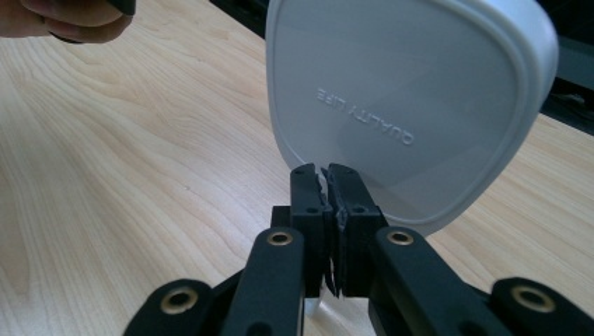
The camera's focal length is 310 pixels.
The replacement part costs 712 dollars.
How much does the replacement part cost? 712 dollars
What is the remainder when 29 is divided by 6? The remainder is 5, because 6 times 4 is 24 and 29 minus 24 is 5.
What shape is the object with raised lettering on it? A rounded square
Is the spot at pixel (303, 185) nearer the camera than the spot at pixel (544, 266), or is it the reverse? The spot at pixel (303, 185).
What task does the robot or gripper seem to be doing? Gripping or lifting an item above a table
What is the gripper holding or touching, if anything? A smooth white plastic object
